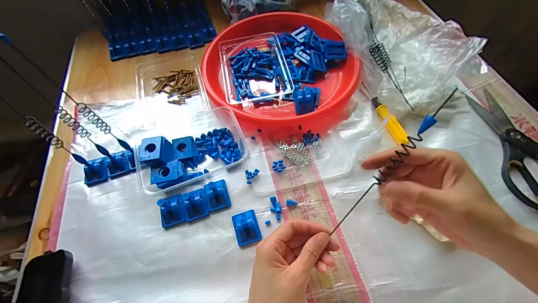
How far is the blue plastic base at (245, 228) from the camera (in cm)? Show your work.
Endpoints: (242, 212), (251, 243)
Physical size ≈ 4.6 cm
Size in the image = √((251 - 242)² + (243 - 212)²) = 32 px
Focal length ≈ 240 px
Distance = focal length × physical size / size in the image = 240 × 4.6 / 32 = 34.5 cm
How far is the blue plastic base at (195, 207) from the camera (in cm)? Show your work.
Endpoints: (192, 191), (198, 219)
Physical size ≈ 4.3 cm
Size in the image = √((198 - 192)² + (219 - 191)²) = 29 px
Distance = focal length × physical size / size in the image = 240 × 4.3 / 29 = 35.6 cm
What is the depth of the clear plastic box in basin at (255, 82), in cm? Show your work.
Endpoints: (219, 80), (293, 80)
Physical size ≈ 14.7 cm
Size in the image = 293 - 219 = 74 px
Distance = focal length × physical size / size in the image = 240 × 14.7 / 74 = 47.7 cm
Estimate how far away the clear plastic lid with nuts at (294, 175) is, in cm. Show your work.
Endpoints: (247, 168), (349, 149)
Physical size ≈ 17.0 cm
Size in the image = √((349 - 247)² + (168 - 149)²) = 104 px
Distance = focal length × physical size / size in the image = 240 × 17.0 / 104 = 39.2 cm
